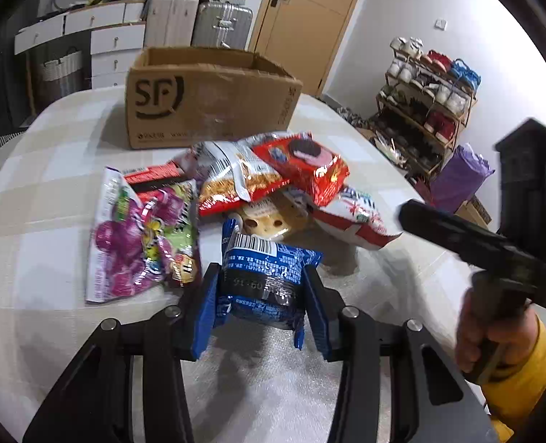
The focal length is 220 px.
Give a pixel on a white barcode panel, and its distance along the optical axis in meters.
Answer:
[252, 243], 0.117 meters

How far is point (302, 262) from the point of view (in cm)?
12.1

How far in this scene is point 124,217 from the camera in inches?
4.92

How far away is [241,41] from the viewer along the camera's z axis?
1.110 metres

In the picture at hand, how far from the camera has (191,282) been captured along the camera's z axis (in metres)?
0.153

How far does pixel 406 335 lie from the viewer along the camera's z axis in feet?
0.203

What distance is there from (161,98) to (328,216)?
21.2 centimetres

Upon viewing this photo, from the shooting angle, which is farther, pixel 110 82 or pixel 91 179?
pixel 110 82

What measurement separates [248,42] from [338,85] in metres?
1.196

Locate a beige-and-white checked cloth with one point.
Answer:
[51,188]

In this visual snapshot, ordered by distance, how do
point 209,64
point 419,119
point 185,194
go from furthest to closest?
1. point 419,119
2. point 209,64
3. point 185,194

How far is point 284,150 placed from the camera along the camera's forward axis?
0.207 m

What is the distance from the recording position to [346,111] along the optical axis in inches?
73.93

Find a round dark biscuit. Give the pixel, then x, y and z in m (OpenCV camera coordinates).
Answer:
(305, 163), at (0.030, -0.053, 0.198)

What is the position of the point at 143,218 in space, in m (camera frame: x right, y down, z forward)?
(-0.088, -0.001, 0.134)

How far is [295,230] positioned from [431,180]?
1.704 m

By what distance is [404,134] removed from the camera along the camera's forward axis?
59.82 inches

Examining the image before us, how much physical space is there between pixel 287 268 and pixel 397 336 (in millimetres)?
65

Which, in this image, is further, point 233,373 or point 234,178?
point 234,178

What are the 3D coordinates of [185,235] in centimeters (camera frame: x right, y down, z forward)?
(-6.6, 1.1, 15.9)
